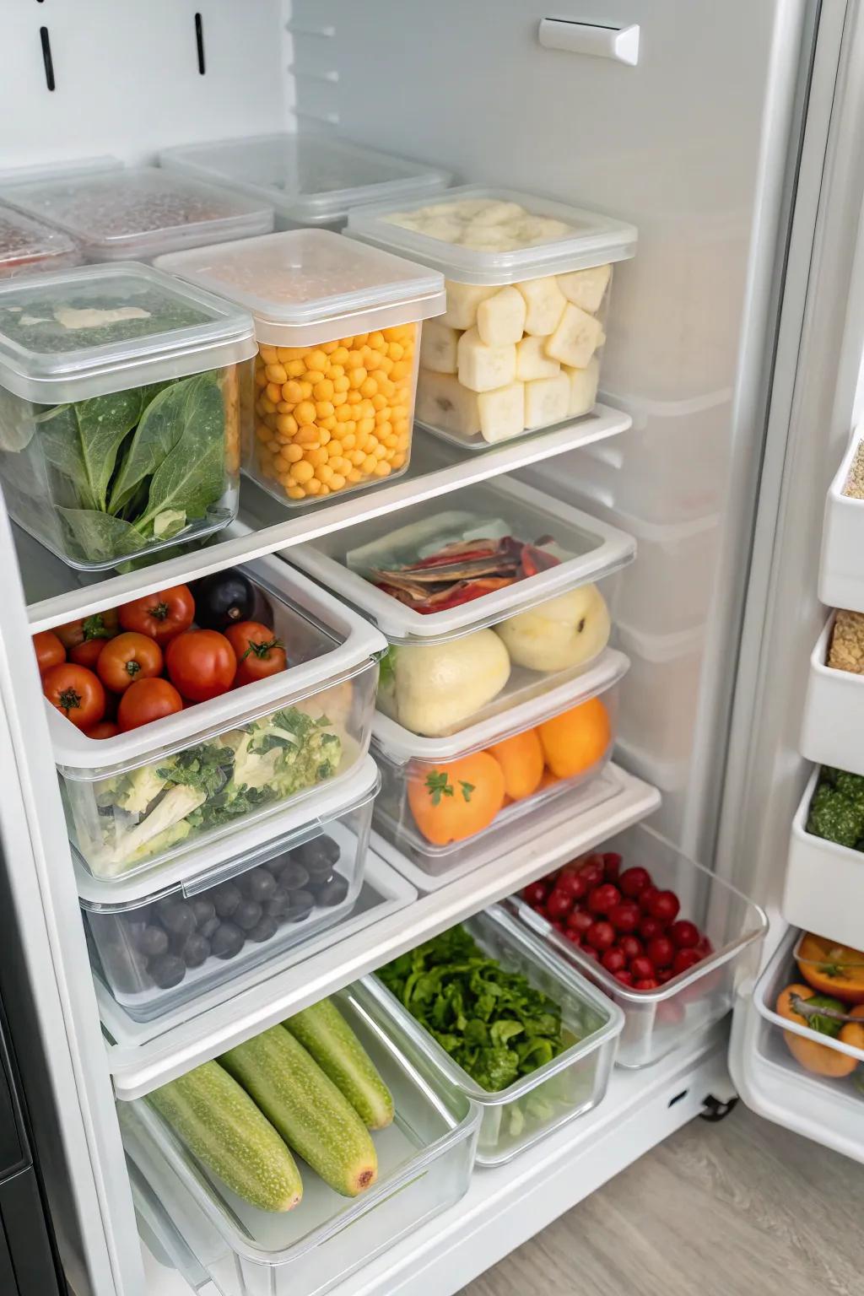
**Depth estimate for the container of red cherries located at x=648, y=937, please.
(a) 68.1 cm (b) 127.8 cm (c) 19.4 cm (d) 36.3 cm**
(b)

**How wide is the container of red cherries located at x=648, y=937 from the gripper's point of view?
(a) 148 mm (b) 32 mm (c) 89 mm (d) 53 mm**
(a)

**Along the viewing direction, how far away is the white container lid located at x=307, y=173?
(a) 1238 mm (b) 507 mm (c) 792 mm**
(a)

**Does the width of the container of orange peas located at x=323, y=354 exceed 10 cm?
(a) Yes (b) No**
(a)

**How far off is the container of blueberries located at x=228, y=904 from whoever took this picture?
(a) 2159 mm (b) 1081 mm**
(b)

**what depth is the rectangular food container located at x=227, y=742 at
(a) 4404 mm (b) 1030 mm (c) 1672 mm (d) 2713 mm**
(b)

